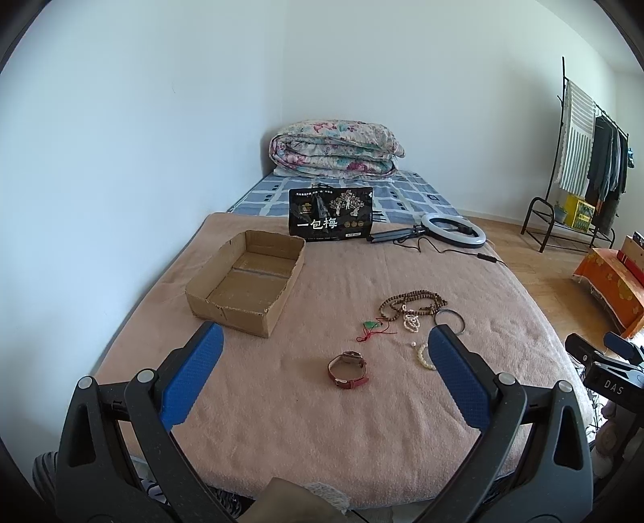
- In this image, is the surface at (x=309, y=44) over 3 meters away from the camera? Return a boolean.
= false
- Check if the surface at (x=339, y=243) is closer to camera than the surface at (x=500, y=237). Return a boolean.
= true
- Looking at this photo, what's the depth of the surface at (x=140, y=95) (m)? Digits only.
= 0.34
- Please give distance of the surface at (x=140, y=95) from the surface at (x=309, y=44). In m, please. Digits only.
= 1.55
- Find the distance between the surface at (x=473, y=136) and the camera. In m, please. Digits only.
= 1.57
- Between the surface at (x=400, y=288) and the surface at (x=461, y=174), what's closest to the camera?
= surface at (x=400, y=288)
